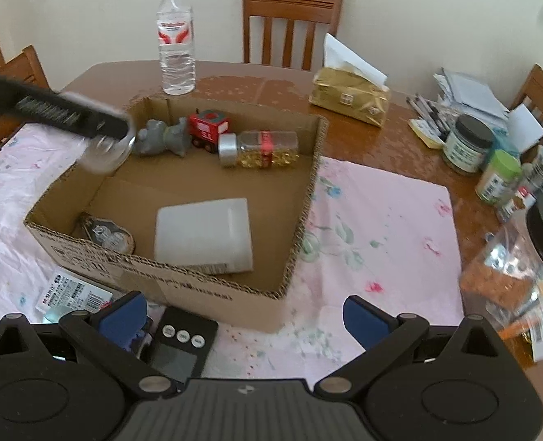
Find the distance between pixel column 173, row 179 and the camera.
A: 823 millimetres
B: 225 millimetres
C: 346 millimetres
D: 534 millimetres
C
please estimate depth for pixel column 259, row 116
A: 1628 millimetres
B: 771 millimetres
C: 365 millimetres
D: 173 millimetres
C
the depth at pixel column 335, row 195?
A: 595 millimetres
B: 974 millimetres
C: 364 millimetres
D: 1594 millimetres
C
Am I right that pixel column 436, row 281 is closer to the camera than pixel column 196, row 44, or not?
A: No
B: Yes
B
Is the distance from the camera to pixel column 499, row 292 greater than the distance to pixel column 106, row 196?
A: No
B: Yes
A
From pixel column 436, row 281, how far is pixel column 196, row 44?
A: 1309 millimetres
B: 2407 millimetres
A
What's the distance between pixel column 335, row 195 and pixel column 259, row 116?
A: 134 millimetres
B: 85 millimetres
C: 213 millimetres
A
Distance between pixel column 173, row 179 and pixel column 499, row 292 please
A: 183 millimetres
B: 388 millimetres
B
